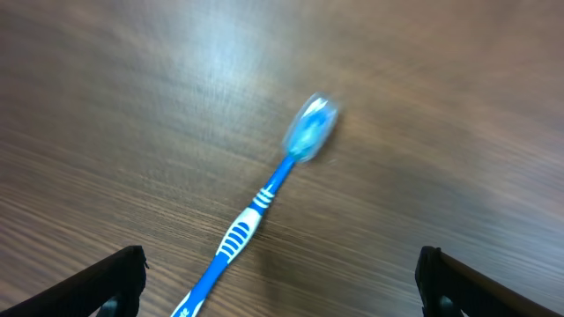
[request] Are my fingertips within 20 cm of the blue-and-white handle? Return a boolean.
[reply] True
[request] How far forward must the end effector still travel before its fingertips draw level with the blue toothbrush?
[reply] 6.6 cm.
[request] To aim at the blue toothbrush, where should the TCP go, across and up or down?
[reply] Right by 1.5 cm, then up by 2.2 cm.
